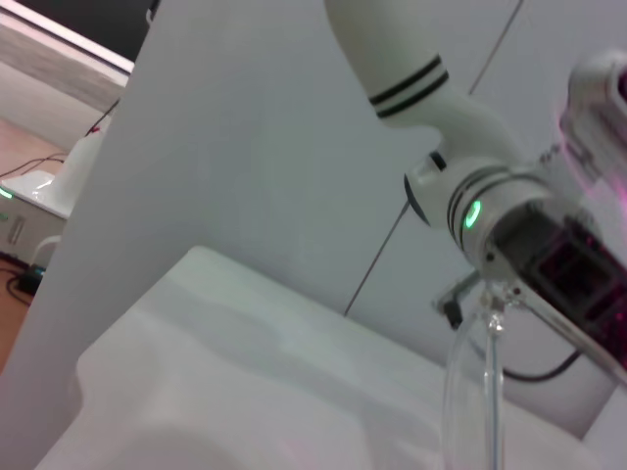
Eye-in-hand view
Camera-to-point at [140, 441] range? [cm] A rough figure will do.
approx. 35 centimeters

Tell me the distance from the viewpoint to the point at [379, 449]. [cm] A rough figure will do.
approx. 50 centimeters

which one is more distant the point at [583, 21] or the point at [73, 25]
the point at [73, 25]

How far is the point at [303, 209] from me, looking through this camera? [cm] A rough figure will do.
approx. 78 centimeters

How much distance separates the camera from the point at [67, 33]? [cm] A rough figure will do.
approx. 426 centimeters

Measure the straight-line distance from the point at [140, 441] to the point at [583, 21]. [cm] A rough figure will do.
approx. 68 centimeters

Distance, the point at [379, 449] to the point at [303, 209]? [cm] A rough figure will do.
approx. 36 centimeters

